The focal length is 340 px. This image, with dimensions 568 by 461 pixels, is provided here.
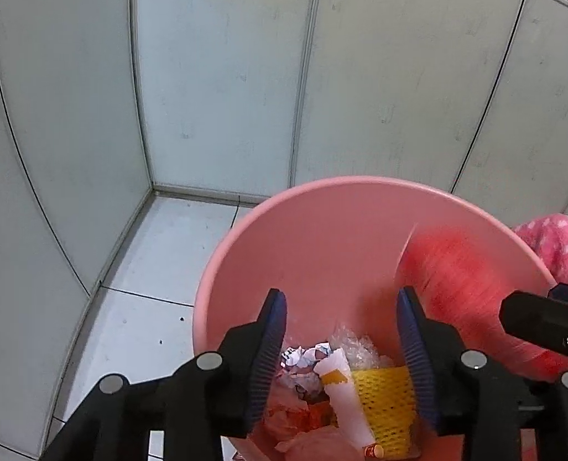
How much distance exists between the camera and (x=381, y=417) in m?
0.27

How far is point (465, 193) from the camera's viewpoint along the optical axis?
76.9 cm

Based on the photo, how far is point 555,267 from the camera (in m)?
0.20

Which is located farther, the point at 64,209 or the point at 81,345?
the point at 81,345

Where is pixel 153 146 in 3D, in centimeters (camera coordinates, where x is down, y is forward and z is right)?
(-20.1, 78.9, -33.0)

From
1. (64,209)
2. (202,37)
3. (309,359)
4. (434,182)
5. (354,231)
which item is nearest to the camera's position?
(354,231)

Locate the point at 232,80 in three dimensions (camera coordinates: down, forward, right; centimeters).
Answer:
(-30.3, 64.9, -11.5)

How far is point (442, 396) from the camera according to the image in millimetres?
68

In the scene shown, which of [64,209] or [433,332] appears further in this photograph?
[64,209]

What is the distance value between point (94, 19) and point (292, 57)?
39.3cm

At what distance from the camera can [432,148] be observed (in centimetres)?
69.6

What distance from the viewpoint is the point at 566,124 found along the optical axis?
0.57 m

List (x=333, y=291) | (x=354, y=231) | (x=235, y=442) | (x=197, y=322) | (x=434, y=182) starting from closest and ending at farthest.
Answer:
(x=235, y=442)
(x=197, y=322)
(x=354, y=231)
(x=333, y=291)
(x=434, y=182)

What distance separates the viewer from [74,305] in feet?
1.87

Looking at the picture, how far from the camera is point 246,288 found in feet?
0.69

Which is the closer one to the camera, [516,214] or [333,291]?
[333,291]

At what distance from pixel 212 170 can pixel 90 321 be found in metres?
0.46

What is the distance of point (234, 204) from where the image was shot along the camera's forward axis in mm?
893

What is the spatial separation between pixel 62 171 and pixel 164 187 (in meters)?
0.39

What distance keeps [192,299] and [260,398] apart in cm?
65.9

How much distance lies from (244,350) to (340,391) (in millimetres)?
233

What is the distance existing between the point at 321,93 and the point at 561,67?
0.54 meters

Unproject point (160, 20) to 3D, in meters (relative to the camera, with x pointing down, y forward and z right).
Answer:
(-0.412, 0.565, -0.270)
